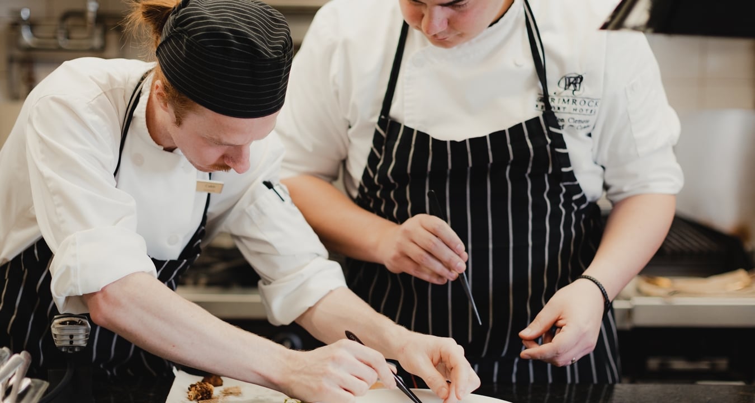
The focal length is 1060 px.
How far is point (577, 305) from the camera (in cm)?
144.1
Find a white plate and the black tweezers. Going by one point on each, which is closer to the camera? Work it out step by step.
White plate: pixel (421, 394), depth ~ 135.2 cm
Black tweezers: pixel (463, 273), depth ~ 150.5 cm
Depths: 135.2 < 150.5
Answer: white plate
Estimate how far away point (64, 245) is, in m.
1.231
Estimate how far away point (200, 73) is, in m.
1.224
